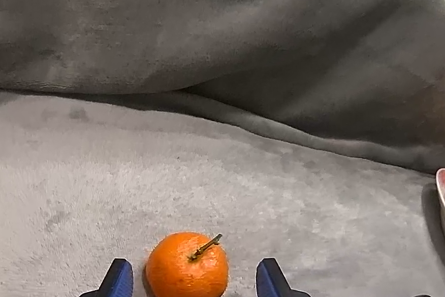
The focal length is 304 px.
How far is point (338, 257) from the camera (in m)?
0.178
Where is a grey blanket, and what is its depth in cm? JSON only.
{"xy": [201, 7], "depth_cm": 17.6}
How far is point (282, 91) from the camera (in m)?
0.244
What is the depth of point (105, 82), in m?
0.208
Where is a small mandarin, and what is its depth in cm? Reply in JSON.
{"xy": [187, 271], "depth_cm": 12.1}
